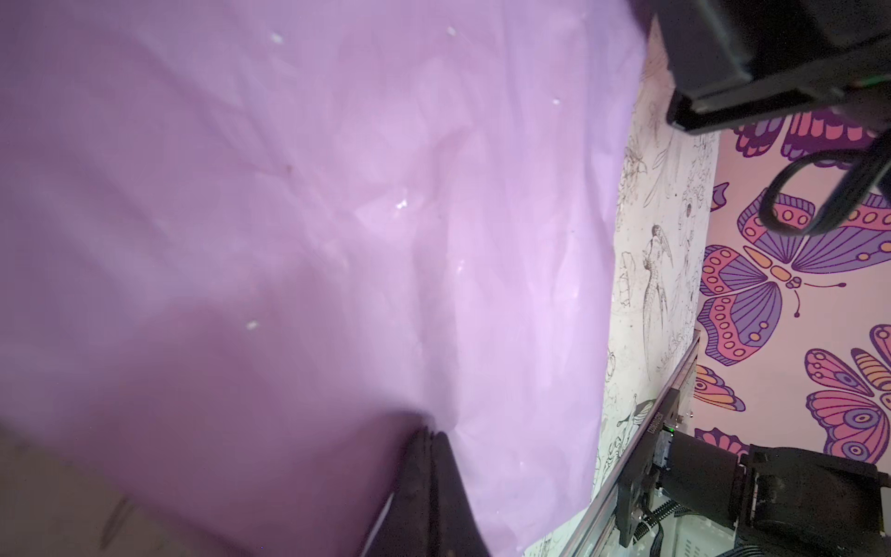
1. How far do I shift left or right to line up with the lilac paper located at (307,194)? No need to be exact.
That's 21 mm left.
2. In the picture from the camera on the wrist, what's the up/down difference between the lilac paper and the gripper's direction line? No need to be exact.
Roughly 74 mm up.
